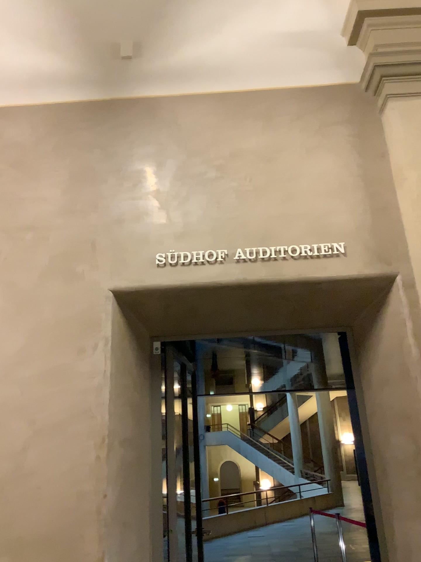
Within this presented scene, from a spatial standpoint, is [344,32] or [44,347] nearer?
[44,347]

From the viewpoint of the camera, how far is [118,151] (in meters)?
3.31

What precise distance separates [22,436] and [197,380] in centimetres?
236

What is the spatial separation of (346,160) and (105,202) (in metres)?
1.68

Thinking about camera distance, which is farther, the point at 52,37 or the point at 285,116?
the point at 52,37

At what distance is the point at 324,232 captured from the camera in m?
3.04

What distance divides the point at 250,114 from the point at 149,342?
5.92ft

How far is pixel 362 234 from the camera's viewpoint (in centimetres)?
302

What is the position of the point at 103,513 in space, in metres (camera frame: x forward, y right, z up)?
(2.54, -0.58, -1.30)

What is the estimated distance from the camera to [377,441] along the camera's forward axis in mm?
3041

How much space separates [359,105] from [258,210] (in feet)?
3.69

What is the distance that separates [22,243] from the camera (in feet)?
10.1

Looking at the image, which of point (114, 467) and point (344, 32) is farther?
point (344, 32)

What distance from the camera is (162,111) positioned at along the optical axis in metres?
3.43

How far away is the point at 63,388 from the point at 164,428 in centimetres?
104

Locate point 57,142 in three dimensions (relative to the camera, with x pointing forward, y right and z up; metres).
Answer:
(3.35, -1.09, 0.95)

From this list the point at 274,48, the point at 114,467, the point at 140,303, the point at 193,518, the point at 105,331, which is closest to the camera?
the point at 114,467

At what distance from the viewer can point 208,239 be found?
3053 mm

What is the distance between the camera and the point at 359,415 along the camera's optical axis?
10.6ft

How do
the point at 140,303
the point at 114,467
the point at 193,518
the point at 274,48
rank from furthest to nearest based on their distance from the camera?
the point at 193,518 → the point at 274,48 → the point at 140,303 → the point at 114,467

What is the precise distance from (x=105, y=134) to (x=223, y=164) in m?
0.89

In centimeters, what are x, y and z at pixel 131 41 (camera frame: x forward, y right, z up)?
(366, -61, 183)

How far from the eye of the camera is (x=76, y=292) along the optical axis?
2.95 meters
